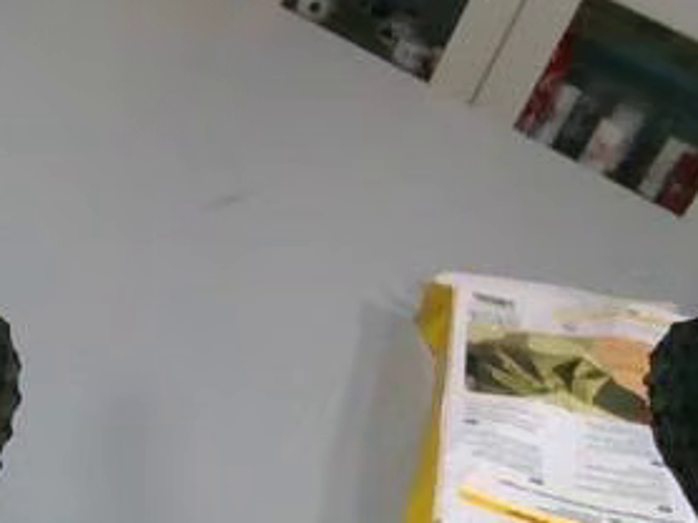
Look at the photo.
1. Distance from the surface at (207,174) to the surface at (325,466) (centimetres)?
approx 18.9 cm
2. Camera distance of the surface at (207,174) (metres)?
Depth: 0.456 m.
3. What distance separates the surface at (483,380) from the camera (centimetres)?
About 32.7 cm from the camera.
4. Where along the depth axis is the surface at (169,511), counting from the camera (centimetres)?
Estimated at 25.9 cm.
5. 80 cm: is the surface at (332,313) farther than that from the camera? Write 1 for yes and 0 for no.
0
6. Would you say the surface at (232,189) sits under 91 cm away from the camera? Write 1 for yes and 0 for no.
1
